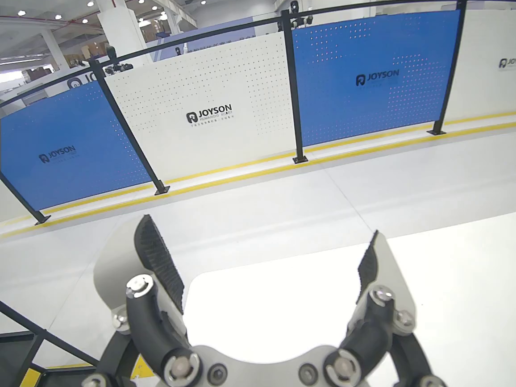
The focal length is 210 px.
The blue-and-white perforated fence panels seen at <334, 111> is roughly 91.9 cm across.
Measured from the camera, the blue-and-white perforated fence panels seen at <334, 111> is 190.2 cm away.
